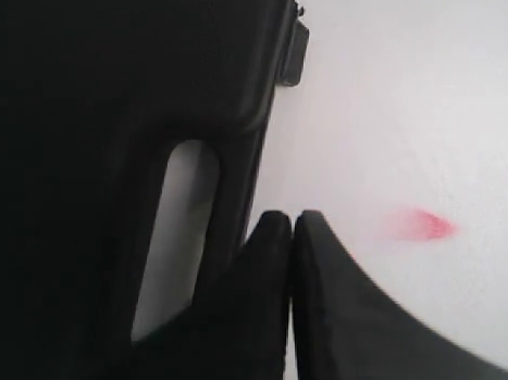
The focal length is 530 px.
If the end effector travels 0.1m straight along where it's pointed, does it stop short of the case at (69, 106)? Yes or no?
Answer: no
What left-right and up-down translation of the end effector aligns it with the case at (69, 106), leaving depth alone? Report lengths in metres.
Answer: 0.076m to the left and 0.015m up
